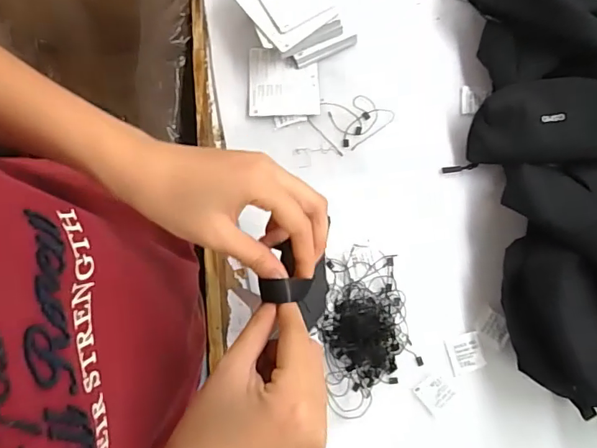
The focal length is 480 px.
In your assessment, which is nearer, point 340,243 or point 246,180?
point 246,180

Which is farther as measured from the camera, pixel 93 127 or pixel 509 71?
pixel 509 71

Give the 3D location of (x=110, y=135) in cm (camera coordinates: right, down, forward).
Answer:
(-11.1, -5.3, 28.6)

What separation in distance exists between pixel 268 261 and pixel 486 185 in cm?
41.5

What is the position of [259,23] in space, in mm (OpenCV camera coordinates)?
(-47, -245, 579)

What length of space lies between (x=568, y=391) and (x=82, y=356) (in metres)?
0.51

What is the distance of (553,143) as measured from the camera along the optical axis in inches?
22.51

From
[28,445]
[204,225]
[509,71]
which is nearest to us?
[28,445]

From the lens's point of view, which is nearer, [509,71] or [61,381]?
[61,381]

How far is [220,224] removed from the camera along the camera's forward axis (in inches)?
11.20

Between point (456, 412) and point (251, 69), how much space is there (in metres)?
0.50

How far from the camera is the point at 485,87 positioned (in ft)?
2.10

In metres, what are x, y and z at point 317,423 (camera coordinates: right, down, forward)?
(0.010, 0.103, 0.250)

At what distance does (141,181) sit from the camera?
0.912 ft

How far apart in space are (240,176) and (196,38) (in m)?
0.45

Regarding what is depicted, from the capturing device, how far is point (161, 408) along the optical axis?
32.7 cm

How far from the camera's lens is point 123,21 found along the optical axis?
103.1 centimetres

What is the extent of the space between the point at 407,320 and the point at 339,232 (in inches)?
5.31

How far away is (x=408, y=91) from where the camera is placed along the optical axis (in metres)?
0.63

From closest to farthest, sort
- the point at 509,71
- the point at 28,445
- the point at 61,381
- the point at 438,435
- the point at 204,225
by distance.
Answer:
1. the point at 28,445
2. the point at 61,381
3. the point at 204,225
4. the point at 438,435
5. the point at 509,71

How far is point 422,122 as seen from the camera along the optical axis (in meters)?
0.63

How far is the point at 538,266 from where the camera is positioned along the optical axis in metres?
0.52

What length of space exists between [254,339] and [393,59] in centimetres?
48.7
